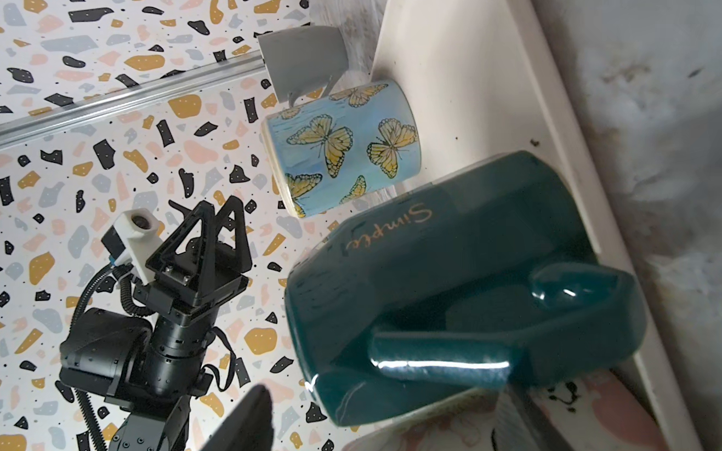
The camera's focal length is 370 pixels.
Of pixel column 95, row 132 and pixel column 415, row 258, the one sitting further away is pixel column 95, row 132.
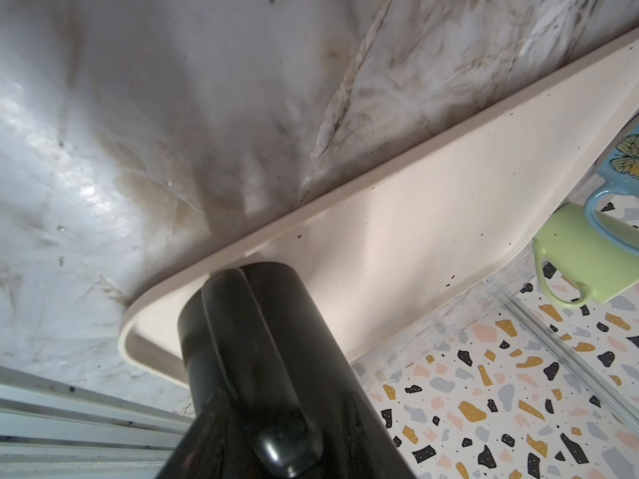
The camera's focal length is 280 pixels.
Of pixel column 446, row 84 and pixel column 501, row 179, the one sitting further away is pixel column 501, row 179.
